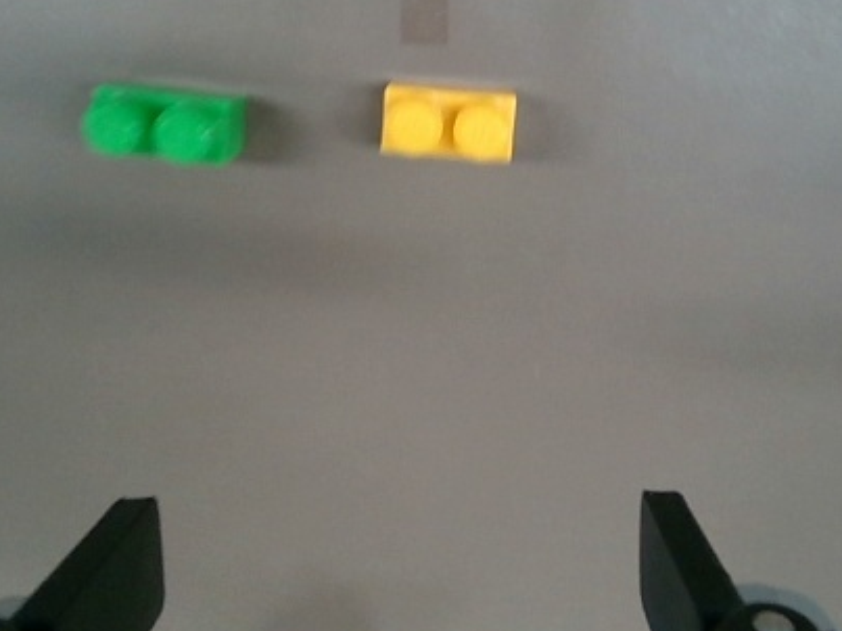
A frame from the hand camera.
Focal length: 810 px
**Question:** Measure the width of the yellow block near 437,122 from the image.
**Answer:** 3.2 centimeters

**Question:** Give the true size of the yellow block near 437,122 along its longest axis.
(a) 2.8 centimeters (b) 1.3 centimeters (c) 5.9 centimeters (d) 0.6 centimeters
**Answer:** c

